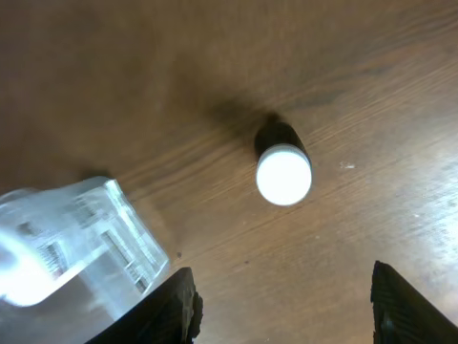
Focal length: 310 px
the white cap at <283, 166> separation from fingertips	8cm
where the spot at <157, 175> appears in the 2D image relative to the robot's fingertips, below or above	above
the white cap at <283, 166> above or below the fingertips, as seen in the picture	above
